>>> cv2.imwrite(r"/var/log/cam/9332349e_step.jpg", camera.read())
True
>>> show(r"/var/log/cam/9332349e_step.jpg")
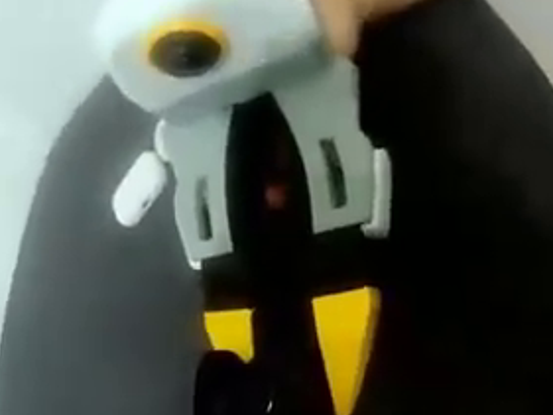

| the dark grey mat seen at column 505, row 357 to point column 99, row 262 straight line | 0.33 metres |
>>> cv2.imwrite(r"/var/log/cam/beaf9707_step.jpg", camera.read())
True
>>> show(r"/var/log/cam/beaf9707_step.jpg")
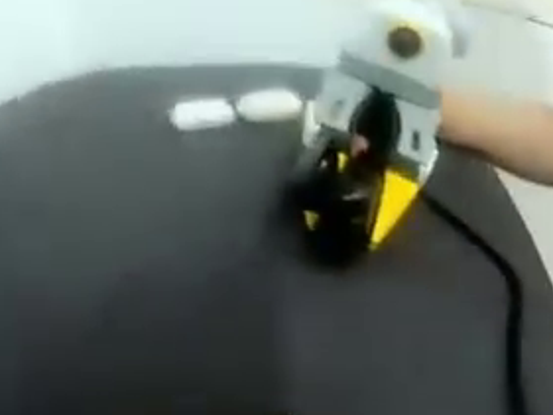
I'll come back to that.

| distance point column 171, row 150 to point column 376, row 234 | 0.20 metres |
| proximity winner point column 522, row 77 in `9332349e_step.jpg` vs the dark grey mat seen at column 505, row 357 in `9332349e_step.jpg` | The dark grey mat seen at column 505, row 357 in `9332349e_step.jpg` |
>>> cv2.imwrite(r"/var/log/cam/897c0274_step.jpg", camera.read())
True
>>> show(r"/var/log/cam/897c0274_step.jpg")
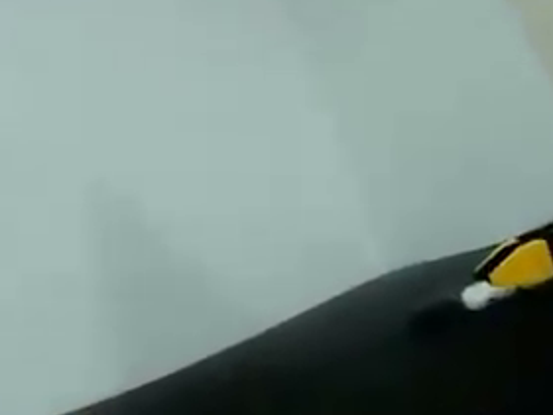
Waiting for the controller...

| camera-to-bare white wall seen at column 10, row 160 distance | 0.55 metres |
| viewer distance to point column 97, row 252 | 0.60 metres |
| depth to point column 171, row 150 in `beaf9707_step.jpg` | 0.34 metres |
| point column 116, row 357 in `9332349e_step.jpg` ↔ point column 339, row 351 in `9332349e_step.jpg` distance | 0.19 metres |
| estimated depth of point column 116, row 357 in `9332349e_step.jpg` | 0.27 metres |
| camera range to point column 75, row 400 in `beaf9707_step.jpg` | 0.13 metres |
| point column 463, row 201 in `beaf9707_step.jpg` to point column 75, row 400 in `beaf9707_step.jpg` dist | 0.26 metres |
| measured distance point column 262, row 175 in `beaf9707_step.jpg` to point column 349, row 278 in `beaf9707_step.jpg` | 0.12 metres |
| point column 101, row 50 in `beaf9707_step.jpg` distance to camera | 0.76 metres |
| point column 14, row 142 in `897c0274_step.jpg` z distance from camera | 0.56 metres |
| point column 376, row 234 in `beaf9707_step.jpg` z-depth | 0.22 metres |
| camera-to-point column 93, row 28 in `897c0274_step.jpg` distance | 0.70 metres |
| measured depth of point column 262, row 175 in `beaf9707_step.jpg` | 0.30 metres |
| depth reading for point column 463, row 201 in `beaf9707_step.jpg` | 0.28 metres |
